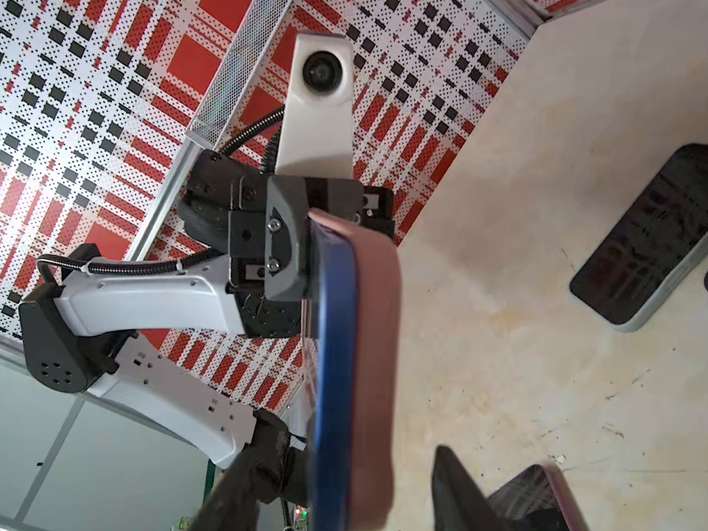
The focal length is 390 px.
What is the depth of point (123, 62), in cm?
67.9
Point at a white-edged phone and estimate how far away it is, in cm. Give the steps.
Position in the image: (669, 235)
Opposite edges: (638, 196), (704, 256)
Size in pixels = √((704 - 638)² + (256 - 196)²) = 89 px
Physical size ≈ 7.2 cm
Depth = focal length · physical size / size in pixels = 390 · 7.2 / 89 = 31.6 cm
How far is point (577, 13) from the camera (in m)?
0.602
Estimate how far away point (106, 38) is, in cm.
66.7
